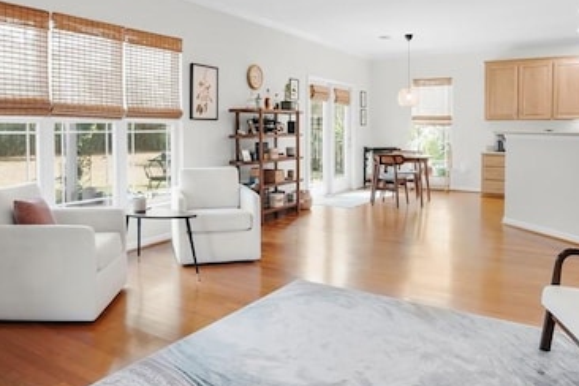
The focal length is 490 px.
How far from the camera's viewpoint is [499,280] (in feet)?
14.0

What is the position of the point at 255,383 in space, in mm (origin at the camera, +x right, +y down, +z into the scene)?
(-179, 927, 2515)

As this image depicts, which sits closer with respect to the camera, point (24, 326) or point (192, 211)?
point (24, 326)

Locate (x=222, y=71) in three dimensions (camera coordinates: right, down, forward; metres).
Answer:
(-0.86, -1.54, 5.97)

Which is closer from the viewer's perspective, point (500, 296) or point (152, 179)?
point (500, 296)

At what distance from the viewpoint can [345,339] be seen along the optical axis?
9.93 ft

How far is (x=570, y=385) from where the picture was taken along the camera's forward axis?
261 centimetres

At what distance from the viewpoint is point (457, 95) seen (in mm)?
9555

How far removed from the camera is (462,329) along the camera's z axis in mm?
3208

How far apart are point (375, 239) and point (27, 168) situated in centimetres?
362

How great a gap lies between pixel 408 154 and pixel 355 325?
5.77 m

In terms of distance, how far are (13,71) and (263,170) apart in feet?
11.3

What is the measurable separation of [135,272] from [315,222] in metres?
2.85

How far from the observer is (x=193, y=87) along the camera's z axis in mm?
5476

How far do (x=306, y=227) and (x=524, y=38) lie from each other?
5.31 meters

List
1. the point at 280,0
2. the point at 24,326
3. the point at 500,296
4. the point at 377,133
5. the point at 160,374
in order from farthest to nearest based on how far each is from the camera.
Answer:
the point at 377,133 > the point at 280,0 > the point at 500,296 > the point at 24,326 > the point at 160,374

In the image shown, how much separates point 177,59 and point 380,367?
3.91 metres

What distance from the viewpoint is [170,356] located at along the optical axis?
8.92 ft

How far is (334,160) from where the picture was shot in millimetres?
9240

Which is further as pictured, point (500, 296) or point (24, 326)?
point (500, 296)

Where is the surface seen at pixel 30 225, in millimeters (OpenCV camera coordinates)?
(-1706, 211, 3102)

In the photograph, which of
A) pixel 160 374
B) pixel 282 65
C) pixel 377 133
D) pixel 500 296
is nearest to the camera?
pixel 160 374

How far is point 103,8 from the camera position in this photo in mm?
4339
